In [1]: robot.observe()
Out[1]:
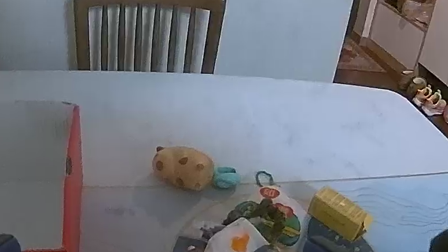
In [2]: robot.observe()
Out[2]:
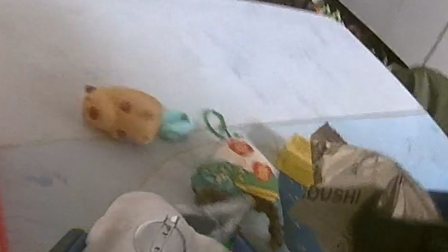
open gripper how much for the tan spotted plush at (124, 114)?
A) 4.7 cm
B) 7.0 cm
A)
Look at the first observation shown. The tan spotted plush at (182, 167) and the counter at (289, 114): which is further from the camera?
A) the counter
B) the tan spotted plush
A)
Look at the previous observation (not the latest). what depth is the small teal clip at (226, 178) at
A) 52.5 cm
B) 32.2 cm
A)
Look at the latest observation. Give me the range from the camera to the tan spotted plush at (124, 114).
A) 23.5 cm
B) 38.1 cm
B)
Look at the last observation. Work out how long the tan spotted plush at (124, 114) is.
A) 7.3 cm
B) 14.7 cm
A)
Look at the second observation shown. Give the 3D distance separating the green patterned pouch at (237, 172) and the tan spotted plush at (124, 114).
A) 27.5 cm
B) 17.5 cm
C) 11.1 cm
C)
